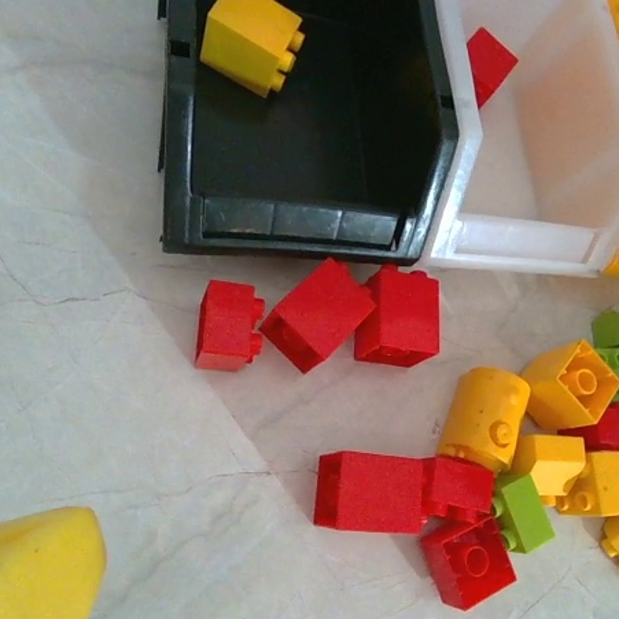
Suppose you stand behind the camera facing the same way. Which shoulder, right or left, is the loose bricks @ <485, 467> closer to?
right
Trimming one side off the image so that the loose bricks @ <485, 467> is cut out, which side goes, the right or left?
right
